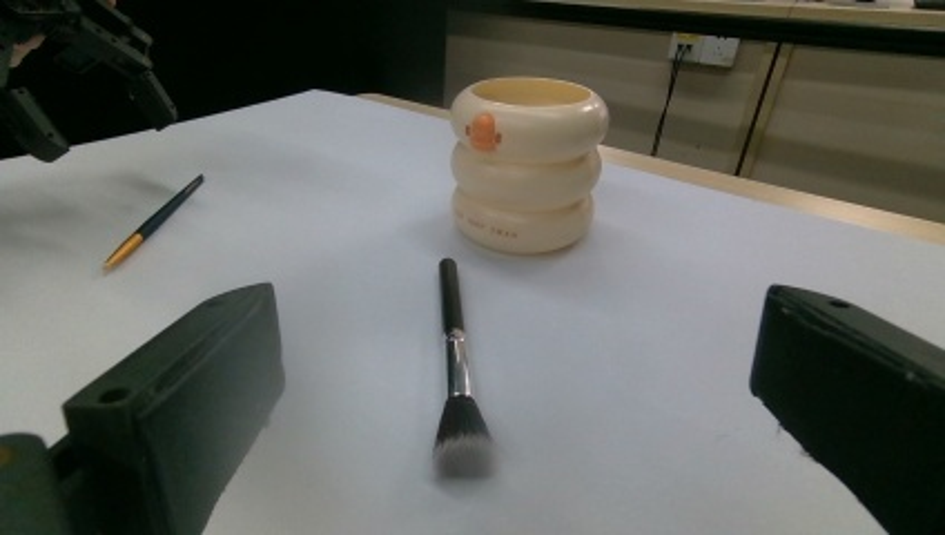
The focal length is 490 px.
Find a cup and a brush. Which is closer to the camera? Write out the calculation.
Cup: at (531, 161), depth: about 28.9 cm
Brush: at (451, 335), depth: about 24.7 cm
Comparison: 24.7 < 28.9
Answer: brush
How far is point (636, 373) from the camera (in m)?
0.239
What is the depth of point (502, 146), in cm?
28.4
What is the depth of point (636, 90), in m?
1.456
